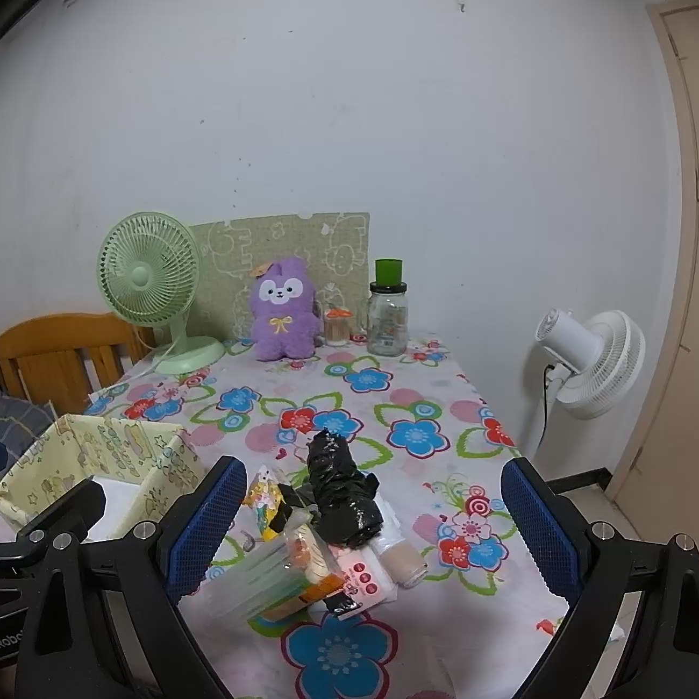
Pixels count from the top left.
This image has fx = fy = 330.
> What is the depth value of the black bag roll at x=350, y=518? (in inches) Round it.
9 inches.
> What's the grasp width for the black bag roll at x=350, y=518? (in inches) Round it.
2 inches.
